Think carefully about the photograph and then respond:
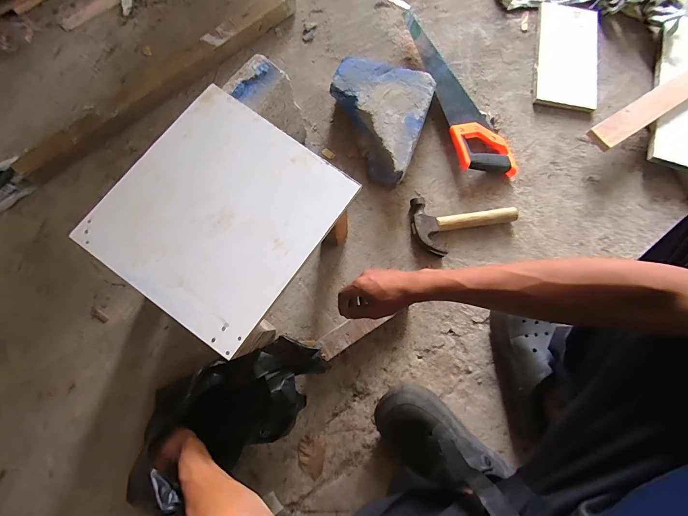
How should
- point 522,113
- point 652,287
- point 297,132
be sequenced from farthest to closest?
point 522,113 > point 297,132 > point 652,287

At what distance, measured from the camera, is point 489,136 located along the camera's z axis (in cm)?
68.5

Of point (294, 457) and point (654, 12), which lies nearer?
point (294, 457)

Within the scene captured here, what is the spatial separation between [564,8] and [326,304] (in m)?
0.92

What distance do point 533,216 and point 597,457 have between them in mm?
467

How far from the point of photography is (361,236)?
66.1cm

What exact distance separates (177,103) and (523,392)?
2.959ft

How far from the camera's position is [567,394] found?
490 mm

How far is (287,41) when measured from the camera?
754mm

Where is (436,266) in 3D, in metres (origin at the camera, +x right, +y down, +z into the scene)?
(0.187, 0.018, 0.648)

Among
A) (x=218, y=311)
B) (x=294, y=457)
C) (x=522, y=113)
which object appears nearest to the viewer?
(x=218, y=311)

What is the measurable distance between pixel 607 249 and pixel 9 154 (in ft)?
4.16

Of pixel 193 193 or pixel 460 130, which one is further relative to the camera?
pixel 460 130

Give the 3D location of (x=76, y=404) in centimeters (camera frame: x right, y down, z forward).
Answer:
(-49.0, 26.8, 58.3)

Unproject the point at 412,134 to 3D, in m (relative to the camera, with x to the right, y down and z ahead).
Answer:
(0.134, -0.243, 0.626)

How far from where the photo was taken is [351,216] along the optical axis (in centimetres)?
66.8

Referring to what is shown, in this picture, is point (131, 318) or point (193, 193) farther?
point (131, 318)

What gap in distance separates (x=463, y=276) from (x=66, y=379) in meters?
0.72

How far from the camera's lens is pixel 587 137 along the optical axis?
70.0 cm

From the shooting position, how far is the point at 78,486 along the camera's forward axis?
553mm

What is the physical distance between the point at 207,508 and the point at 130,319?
1.389 ft

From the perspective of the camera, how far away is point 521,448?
58.5 cm

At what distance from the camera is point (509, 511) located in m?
0.33
